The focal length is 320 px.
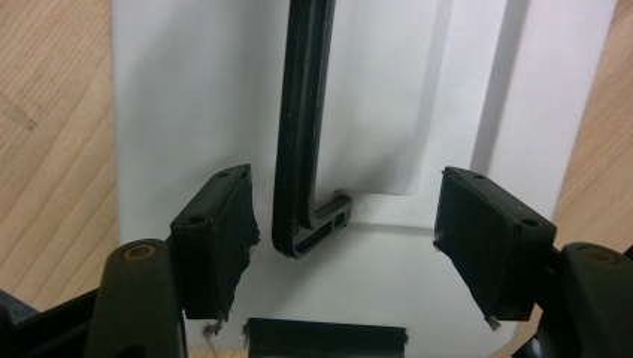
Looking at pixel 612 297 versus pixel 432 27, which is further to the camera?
pixel 432 27

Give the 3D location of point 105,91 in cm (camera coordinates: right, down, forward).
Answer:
(-9.2, -3.8, 14.1)

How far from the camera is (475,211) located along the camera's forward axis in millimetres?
85

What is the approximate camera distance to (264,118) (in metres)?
0.13

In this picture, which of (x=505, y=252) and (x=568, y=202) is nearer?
(x=505, y=252)

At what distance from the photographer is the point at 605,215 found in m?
0.16

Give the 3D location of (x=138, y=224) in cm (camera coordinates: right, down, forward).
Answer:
(-7.8, 2.0, 14.1)

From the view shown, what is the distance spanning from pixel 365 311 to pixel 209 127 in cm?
11.0

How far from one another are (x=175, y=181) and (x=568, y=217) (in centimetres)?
19.1

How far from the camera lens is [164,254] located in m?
0.07

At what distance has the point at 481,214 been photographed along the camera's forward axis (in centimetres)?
8.2

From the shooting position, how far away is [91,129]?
0.476 ft

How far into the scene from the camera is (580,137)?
0.15 meters

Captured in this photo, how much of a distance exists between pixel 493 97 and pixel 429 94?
0.091 ft

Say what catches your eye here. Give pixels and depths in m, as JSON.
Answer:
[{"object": "black handle", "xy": [303, 134], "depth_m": 0.088}, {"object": "white bin lid", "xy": [388, 97], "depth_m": 0.134}]

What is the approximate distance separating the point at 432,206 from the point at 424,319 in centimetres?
5.7

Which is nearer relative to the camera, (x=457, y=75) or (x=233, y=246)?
(x=233, y=246)

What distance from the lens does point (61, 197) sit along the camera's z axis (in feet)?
0.50
